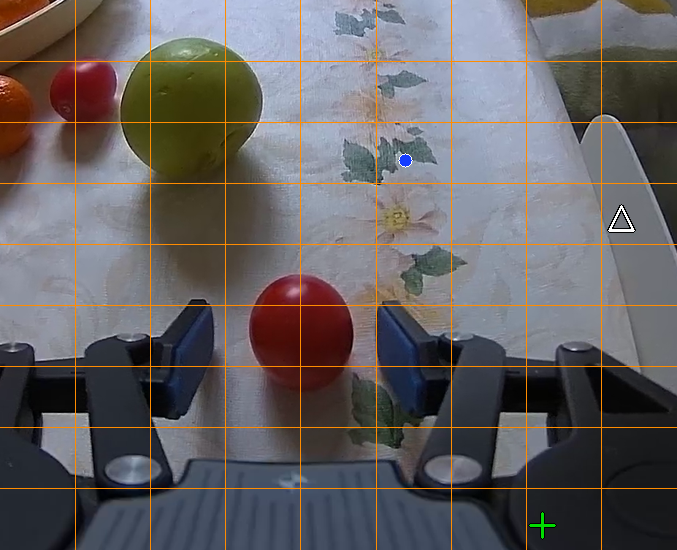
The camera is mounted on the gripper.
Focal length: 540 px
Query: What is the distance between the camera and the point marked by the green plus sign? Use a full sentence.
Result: The depth of the point marked by the green plus sign is 5.2cm.
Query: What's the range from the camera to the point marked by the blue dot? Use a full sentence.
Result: The point marked by the blue dot sits 20.7cm from the camera.
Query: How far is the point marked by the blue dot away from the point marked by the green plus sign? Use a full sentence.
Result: The distance from the point marked by the blue dot to the point marked by the green plus sign is 17.2cm.
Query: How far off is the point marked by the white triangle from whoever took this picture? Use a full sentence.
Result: The point marked by the white triangle is at a depth of 16.6cm.
